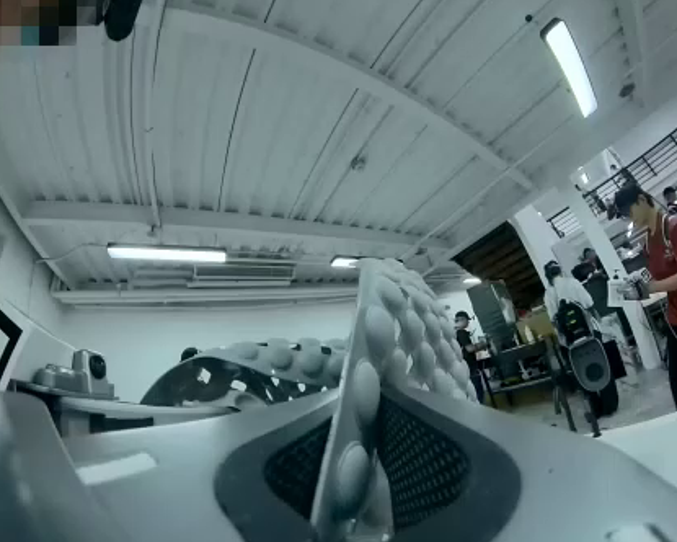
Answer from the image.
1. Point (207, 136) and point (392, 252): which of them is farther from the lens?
Point (392, 252)
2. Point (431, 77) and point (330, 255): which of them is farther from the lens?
Point (330, 255)
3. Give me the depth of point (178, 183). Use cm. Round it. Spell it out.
One hundred eighty centimetres
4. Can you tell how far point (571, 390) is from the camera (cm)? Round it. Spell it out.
Two hundred centimetres
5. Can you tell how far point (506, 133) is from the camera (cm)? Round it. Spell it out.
One hundred eighty-four centimetres
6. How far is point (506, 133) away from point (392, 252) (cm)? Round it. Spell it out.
Two hundred twenty-one centimetres
